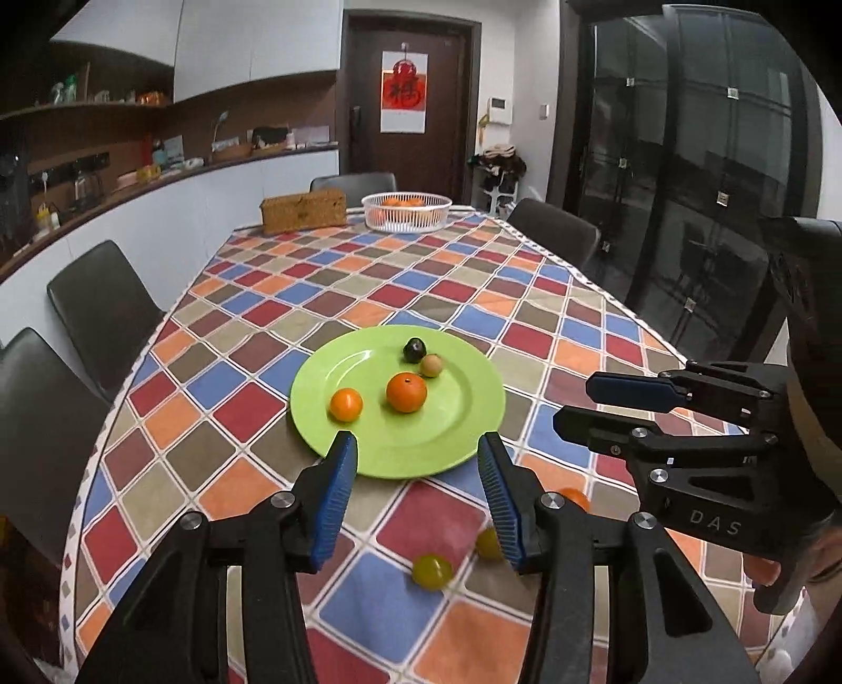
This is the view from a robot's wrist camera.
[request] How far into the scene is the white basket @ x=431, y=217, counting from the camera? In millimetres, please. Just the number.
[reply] 840
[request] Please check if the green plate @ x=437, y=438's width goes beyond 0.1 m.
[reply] Yes
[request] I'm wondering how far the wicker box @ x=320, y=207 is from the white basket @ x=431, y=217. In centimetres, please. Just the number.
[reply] 32.0
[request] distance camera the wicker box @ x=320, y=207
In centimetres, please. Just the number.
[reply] 82.8
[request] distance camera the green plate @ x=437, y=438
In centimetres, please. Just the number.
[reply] 29.2
